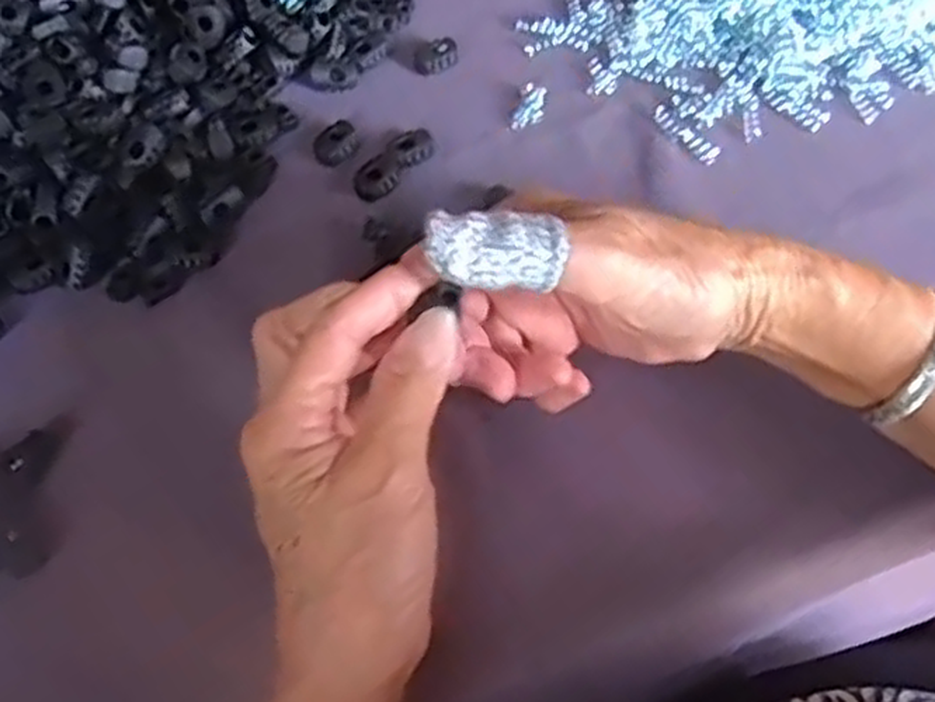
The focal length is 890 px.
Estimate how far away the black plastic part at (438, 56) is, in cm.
43.0
